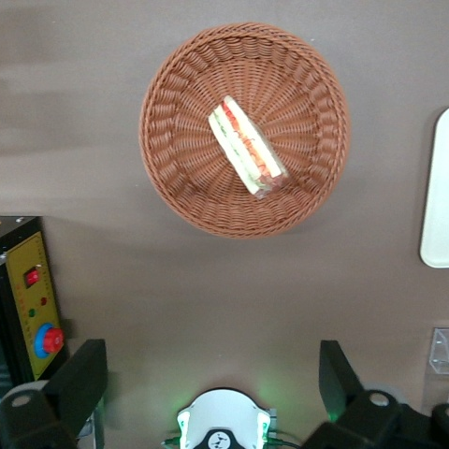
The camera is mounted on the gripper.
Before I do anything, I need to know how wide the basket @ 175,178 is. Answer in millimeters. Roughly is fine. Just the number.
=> 291
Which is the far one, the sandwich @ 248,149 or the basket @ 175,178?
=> basket
